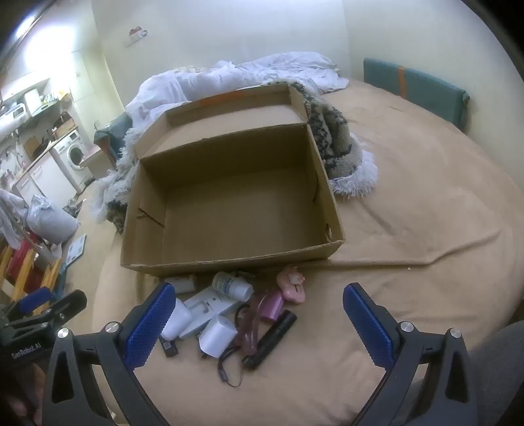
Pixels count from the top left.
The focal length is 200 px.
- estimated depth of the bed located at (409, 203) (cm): 30.5
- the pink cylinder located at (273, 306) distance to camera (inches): 9.4
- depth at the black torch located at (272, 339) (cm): 20.8
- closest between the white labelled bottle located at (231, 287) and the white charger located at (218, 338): white charger
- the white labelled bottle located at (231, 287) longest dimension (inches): 2.1
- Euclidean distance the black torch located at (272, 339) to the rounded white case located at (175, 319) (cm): 12.6
